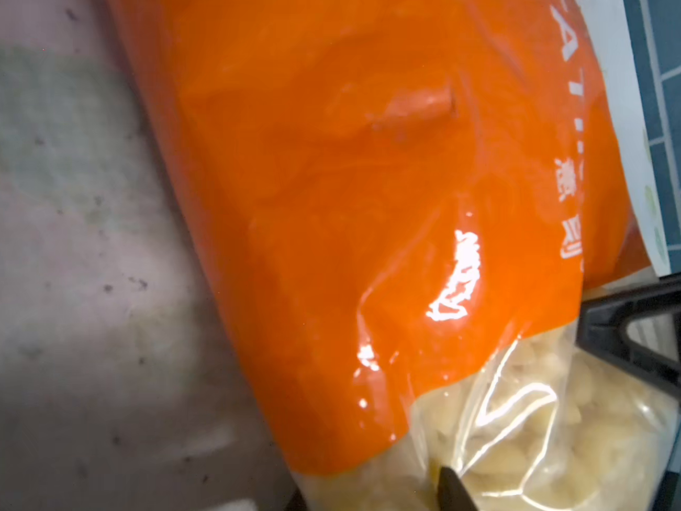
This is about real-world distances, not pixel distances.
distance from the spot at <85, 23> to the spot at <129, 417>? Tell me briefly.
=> It comes to 8.0 cm.
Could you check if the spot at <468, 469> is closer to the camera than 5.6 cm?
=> No
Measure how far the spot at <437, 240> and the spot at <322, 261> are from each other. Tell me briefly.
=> It's about 2.5 cm.
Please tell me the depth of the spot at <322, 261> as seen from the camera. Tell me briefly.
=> Its depth is about 6.5 cm.
